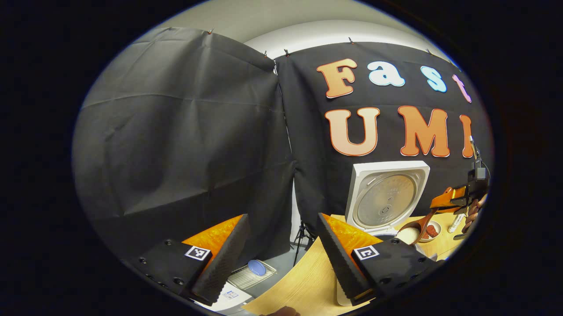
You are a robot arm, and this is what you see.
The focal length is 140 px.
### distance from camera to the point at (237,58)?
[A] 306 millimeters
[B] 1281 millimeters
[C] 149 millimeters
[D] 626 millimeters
D

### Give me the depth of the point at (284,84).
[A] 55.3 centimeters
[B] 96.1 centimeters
B

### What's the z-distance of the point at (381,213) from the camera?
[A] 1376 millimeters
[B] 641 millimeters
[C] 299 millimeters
C

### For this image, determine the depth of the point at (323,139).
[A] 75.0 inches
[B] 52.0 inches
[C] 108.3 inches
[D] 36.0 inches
D

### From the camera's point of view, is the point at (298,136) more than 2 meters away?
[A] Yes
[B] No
B

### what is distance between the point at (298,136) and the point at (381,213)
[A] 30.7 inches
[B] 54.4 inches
A

